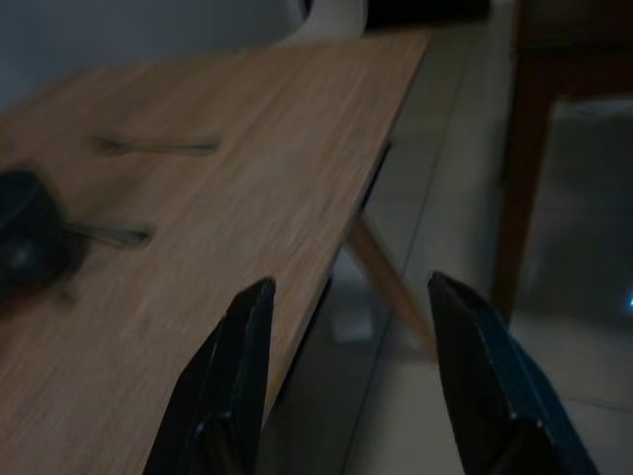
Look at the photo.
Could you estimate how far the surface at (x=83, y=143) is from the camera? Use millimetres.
473 mm
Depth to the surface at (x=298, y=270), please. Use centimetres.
26.9 cm
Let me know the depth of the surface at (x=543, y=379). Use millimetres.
71 mm
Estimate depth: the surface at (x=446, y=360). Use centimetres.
9.9 cm
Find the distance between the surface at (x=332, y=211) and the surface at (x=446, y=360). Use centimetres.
20.8 cm
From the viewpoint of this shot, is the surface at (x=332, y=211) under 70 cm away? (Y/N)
Y
